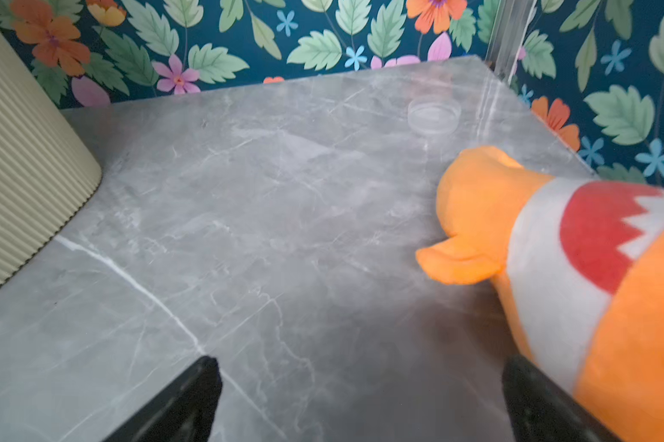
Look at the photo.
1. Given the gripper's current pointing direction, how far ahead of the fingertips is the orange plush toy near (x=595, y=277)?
0.9 in
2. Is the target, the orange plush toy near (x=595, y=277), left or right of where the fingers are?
right
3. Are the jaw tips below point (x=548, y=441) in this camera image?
no
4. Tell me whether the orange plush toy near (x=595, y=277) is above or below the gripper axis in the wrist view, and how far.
0.7 in up
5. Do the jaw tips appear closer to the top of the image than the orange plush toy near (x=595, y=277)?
no
